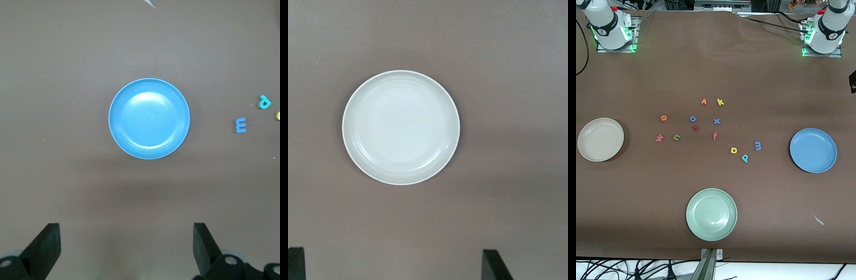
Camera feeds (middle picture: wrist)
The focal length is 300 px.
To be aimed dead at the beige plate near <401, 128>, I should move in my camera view up.
